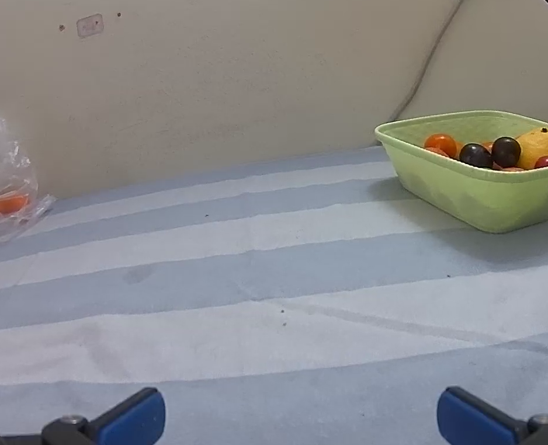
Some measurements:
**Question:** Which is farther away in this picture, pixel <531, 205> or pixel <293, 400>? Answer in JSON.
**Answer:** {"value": "pixel <531, 205>"}

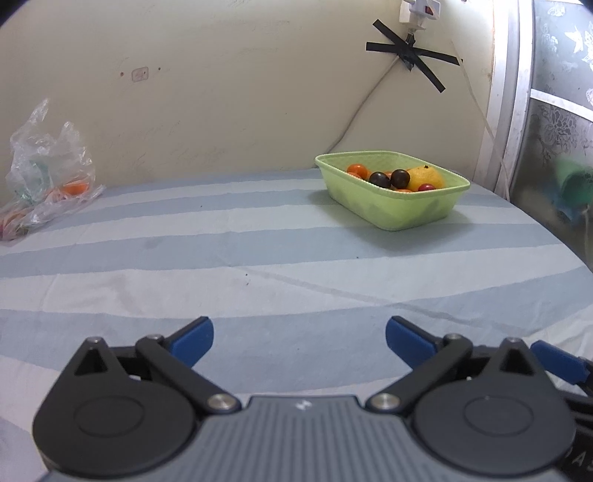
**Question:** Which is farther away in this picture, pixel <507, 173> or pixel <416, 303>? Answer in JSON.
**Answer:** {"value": "pixel <507, 173>"}

